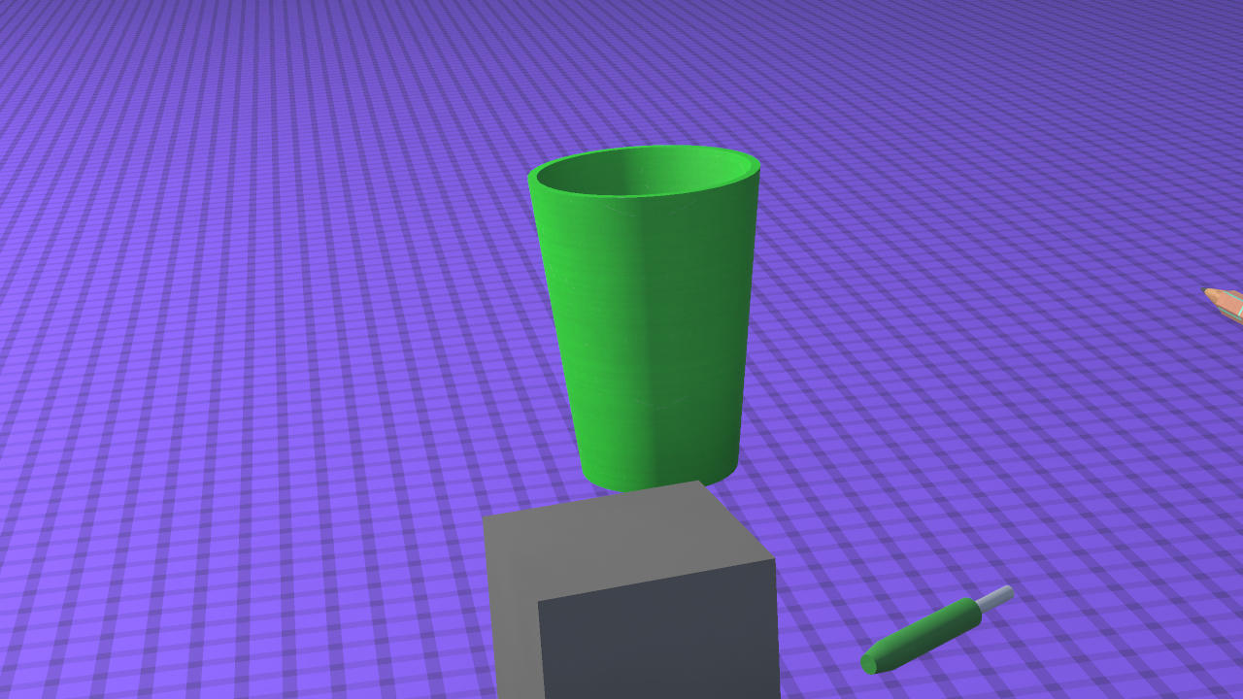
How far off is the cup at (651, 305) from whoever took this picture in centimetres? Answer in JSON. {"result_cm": 62.9}
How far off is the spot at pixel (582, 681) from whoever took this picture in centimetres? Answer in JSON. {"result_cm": 46.3}
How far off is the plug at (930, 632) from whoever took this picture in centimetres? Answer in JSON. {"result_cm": 53.3}
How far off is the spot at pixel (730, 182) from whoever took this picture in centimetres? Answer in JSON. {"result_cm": 62.7}
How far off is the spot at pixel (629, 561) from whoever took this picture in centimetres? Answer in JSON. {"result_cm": 47.2}
